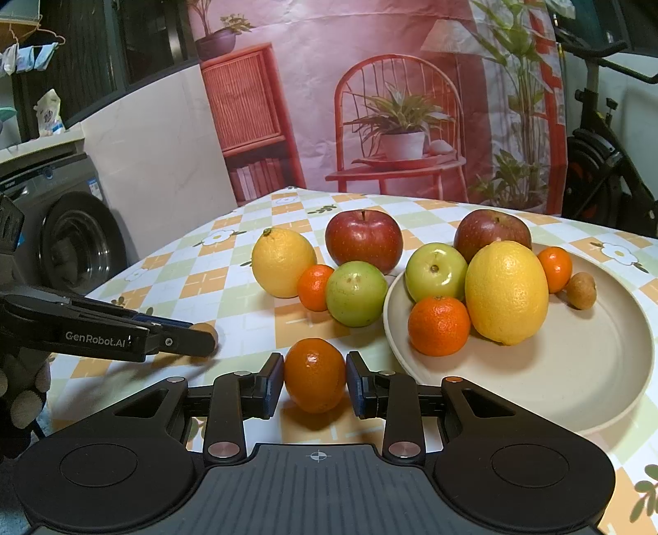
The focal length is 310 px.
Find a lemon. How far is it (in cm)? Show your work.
Position in the image: (282, 263)
Edge pixels: (264, 290), (298, 233)
Apparent span = √((298 − 264)² + (290 − 233)²) = 66 px
Real span ≈ 5.5 cm
Depth = focal length × real span / apparent span = 310 × 5.5 / 66 = 25.8 cm
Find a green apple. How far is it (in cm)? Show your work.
Position in the image: (356, 294)
Edge pixels: (341, 324), (369, 263)
Apparent span = √((369 − 341)² + (324 − 263)²) = 67 px
Real span ≈ 4.5 cm
Depth = focal length × real span / apparent span = 310 × 4.5 / 67 = 20.8 cm
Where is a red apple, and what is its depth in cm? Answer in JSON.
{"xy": [363, 240], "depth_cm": 24.3}
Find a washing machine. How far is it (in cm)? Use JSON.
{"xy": [70, 238], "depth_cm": 89.9}
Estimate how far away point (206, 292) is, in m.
0.316
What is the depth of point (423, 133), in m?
0.799
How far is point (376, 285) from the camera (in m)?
0.197
